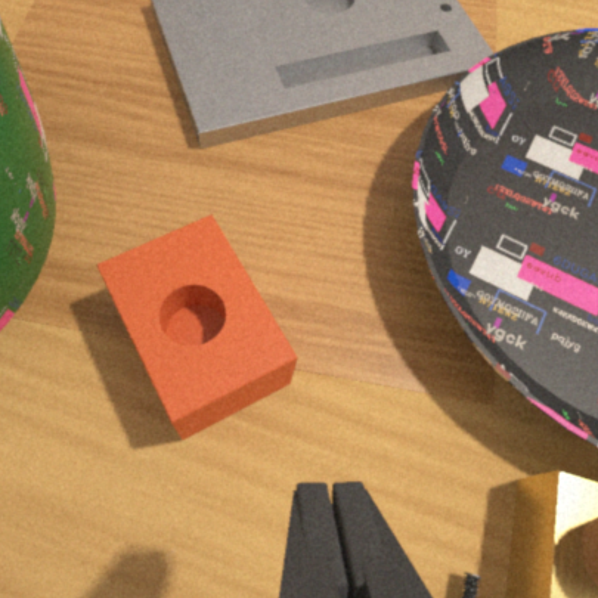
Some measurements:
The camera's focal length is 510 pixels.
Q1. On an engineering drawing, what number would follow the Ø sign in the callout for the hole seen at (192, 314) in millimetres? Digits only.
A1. 25

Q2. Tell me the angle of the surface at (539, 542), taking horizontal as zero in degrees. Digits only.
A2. 90

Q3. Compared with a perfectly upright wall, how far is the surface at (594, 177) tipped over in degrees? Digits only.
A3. 90

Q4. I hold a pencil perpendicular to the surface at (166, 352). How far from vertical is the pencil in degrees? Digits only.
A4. 0

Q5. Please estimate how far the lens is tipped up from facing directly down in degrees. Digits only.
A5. 26

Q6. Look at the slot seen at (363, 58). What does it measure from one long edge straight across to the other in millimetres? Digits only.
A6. 16

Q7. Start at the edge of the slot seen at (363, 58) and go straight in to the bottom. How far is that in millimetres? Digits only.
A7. 9

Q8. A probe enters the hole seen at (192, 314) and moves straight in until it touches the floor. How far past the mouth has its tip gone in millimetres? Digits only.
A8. 18

